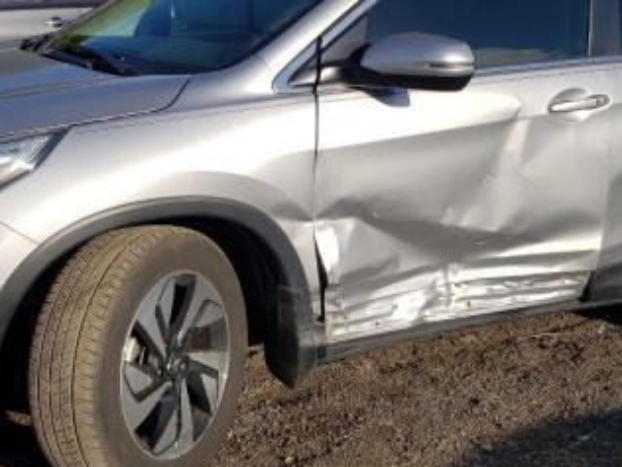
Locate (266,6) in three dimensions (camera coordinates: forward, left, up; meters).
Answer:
(3.51, 0.15, 0.74)

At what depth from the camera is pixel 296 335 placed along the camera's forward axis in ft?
10.8

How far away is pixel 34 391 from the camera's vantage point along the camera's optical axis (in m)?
2.90

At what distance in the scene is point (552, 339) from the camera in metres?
4.66

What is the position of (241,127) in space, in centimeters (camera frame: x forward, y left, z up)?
(308, 20, 31)

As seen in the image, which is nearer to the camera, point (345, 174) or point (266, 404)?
point (345, 174)

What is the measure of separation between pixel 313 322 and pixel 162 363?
1.64ft

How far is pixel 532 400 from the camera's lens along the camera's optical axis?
4001 mm

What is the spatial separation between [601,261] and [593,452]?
0.72 meters

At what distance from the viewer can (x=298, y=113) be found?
318 centimetres

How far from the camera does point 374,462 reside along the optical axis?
3.47 m

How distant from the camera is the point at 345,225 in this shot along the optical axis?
10.8 ft

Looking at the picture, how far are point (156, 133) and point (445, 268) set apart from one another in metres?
1.13

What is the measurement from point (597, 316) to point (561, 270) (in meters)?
1.24

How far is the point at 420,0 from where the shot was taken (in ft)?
11.5

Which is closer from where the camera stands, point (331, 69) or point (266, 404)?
point (331, 69)

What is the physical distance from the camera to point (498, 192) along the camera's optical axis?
3.59 meters

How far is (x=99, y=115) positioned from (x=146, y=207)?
0.29 m

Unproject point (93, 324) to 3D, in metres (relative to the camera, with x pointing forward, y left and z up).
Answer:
(2.87, 0.58, -0.24)

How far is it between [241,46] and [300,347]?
0.95 metres
